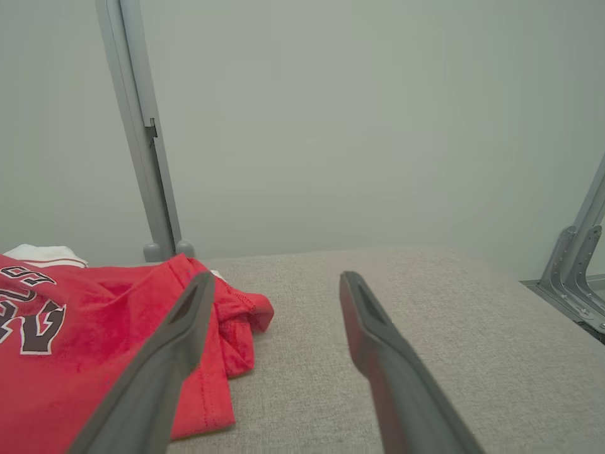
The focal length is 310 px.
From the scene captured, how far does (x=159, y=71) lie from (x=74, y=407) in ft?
1.81

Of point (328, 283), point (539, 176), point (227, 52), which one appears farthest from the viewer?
point (539, 176)

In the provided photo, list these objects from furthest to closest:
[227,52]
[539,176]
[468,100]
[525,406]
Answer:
[539,176] > [468,100] > [227,52] > [525,406]

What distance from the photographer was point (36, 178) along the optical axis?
1.859 ft

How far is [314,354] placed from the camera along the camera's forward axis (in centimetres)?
23.6

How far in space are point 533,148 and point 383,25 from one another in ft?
1.33

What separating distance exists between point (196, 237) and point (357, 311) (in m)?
0.64

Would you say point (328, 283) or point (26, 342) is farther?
point (328, 283)

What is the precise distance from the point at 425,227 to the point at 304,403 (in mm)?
624

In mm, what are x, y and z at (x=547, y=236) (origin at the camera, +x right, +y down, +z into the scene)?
(590, 24, 795)

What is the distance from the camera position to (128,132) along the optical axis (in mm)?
569

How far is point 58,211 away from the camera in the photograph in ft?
1.97

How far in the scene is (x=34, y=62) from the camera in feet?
1.63

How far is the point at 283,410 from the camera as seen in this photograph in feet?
0.62

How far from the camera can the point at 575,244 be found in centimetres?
77.8

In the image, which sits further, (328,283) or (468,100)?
(468,100)

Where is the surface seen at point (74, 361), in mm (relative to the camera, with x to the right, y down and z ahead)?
(-164, 97, 200)

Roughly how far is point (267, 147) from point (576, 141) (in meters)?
0.65

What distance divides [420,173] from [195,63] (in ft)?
1.59

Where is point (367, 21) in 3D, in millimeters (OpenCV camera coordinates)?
(108, -347, 561)

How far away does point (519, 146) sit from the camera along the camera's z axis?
688 mm

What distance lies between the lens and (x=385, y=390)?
2.74 inches

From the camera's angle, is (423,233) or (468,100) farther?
(423,233)
